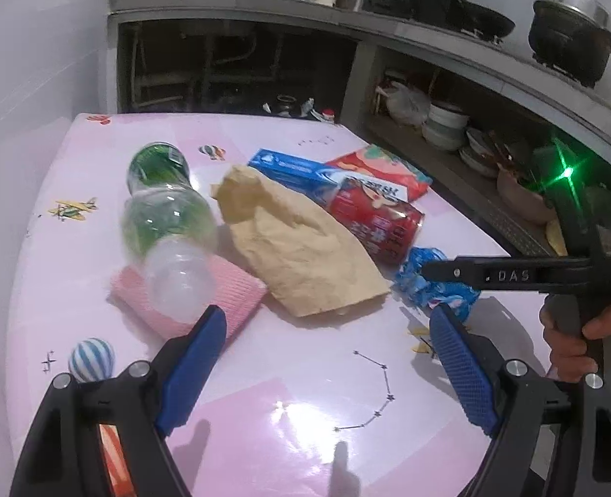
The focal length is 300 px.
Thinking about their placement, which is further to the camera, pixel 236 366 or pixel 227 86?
pixel 227 86

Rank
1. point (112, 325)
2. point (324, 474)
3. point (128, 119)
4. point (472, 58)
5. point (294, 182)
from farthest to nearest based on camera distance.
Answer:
point (472, 58)
point (128, 119)
point (294, 182)
point (112, 325)
point (324, 474)

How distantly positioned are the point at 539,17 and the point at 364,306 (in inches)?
37.78

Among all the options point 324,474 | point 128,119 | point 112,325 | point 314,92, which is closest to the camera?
point 324,474

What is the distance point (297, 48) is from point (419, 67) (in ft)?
2.087

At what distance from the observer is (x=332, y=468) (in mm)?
157

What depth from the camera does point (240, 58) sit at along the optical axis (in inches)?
49.12

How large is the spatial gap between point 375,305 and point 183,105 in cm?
155.0

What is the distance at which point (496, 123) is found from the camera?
0.988 m

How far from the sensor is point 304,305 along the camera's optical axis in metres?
0.233

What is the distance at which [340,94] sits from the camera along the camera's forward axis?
1.467 metres

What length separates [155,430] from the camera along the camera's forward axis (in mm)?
57

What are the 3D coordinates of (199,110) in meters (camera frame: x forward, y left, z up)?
(1.385, 0.565, 0.706)

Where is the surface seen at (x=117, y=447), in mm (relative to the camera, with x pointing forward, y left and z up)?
(135, 124, -130)

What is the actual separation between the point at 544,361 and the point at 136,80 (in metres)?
1.787

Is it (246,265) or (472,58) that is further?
(472,58)

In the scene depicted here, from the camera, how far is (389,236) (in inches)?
10.91

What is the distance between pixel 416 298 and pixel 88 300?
0.975 ft

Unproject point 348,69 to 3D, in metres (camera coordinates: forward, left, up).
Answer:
(1.337, -0.209, 0.916)

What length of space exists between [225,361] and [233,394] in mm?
26

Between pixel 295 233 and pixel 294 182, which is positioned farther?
pixel 294 182

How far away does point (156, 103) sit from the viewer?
1.327 metres

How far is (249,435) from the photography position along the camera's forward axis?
0.548 ft
